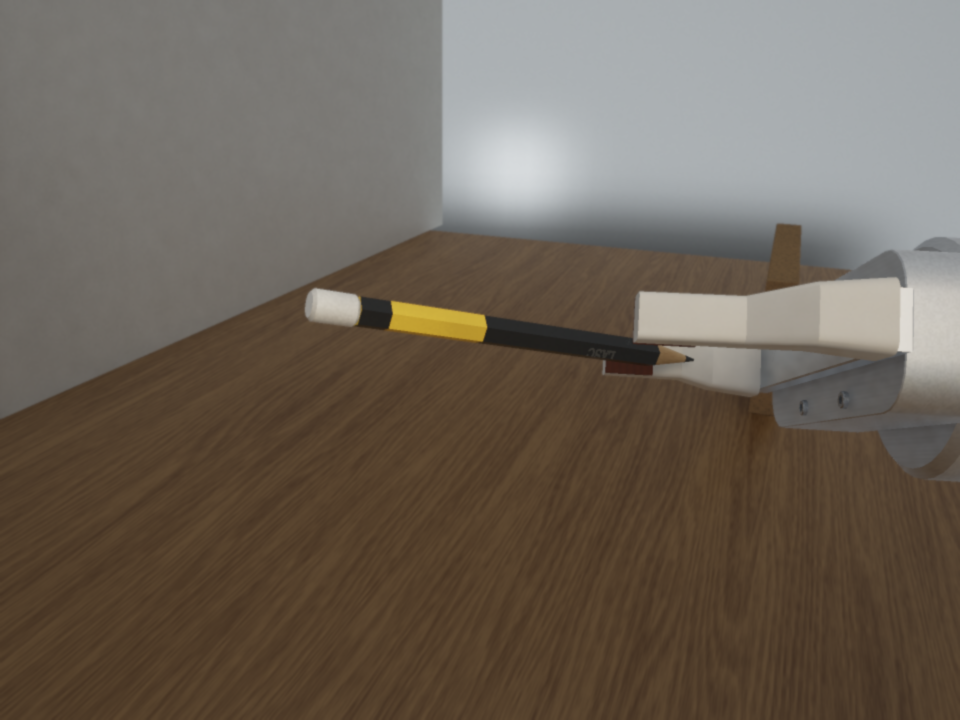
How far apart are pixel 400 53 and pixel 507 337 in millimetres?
4390

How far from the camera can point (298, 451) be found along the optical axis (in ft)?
7.738

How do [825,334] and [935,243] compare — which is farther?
[935,243]

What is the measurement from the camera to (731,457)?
2.364m

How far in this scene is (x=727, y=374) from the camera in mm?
308

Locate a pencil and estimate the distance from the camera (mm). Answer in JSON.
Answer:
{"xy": [480, 329], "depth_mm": 254}

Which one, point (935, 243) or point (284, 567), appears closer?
point (935, 243)

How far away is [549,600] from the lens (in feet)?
5.770

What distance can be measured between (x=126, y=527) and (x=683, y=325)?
201.4cm

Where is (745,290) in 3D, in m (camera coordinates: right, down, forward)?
(1.200, -0.314, 3.902)

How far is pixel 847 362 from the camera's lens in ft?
0.742

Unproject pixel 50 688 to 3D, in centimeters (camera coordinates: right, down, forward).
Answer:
(-74.9, 57.3, 150.5)

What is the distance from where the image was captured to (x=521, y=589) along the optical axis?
179.2 centimetres

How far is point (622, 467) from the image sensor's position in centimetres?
230.0

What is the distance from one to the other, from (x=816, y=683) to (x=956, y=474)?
4.883 ft

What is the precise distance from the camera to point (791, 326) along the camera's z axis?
0.670 feet

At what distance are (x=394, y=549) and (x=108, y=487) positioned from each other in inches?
30.84

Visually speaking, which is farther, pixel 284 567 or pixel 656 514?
pixel 656 514
